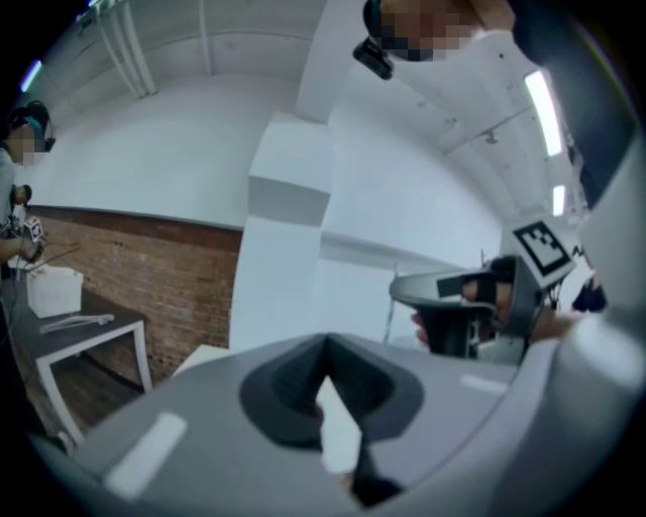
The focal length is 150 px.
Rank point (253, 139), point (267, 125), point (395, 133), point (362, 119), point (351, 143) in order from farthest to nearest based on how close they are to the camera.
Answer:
point (395, 133) → point (362, 119) → point (351, 143) → point (253, 139) → point (267, 125)

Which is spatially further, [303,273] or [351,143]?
[351,143]

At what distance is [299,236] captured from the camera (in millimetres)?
784

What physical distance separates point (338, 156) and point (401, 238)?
751 mm

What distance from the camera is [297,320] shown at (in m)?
0.731

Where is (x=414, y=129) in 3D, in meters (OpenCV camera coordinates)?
(1.150, -1.641, 1.430)

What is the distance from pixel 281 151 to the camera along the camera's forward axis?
2.125 ft

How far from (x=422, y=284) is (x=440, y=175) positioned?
2084 mm

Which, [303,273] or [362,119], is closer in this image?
[303,273]

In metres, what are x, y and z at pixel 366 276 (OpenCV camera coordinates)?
(0.308, 0.135, 1.075)

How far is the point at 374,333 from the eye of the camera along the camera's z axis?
104.2 cm

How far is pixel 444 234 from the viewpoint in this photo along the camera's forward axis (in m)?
1.236

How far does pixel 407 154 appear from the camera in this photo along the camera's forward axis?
124.8 cm

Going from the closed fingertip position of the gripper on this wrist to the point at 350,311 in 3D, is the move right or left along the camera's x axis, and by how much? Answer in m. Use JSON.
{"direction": "right", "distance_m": 0.173}

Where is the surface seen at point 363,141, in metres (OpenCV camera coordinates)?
(0.333, -0.981, 1.082)

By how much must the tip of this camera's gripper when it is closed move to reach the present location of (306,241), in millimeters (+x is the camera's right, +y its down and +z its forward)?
(-103, -137, 682)

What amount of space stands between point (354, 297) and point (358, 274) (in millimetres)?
166

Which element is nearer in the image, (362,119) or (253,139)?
(253,139)

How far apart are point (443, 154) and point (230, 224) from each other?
2.678 meters

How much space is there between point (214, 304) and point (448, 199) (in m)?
2.350

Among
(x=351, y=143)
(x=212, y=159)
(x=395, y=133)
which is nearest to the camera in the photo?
(x=212, y=159)

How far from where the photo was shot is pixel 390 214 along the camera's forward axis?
1.030 meters

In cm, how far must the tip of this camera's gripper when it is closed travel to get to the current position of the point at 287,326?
70.0

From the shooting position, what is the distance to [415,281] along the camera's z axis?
135 millimetres

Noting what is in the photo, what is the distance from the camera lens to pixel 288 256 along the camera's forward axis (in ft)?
2.481

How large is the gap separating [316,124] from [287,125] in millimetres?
180

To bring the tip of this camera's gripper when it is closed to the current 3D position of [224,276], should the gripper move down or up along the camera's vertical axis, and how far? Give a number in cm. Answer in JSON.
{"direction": "down", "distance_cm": 5.8}
